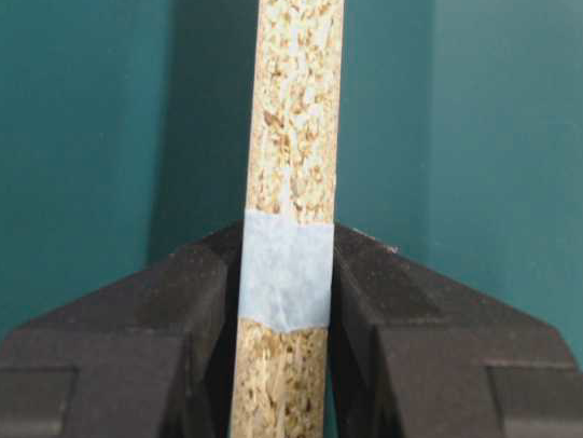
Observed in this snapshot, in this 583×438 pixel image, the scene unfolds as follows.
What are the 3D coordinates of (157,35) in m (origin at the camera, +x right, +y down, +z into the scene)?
(-0.036, -0.050, 0.184)

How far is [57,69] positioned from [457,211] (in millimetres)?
115

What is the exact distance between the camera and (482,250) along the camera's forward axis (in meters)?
0.16

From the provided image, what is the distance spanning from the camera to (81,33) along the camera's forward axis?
0.19m

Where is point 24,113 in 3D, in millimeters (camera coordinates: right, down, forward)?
(-75, -29, 188)

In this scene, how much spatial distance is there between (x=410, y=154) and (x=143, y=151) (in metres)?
0.07

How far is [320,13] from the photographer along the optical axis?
0.13m

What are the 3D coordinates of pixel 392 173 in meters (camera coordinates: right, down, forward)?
(0.024, -0.011, 0.166)

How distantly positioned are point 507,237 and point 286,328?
0.07 m

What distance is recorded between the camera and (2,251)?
18.4cm

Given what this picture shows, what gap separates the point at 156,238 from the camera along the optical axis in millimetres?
175

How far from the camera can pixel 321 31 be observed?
0.413 ft

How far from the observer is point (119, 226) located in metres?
0.18

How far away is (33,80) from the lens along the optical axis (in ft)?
0.62

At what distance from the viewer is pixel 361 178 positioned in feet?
0.55

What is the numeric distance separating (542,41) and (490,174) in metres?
0.03

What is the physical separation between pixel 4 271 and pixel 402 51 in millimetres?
119

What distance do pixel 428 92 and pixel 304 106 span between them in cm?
5.4
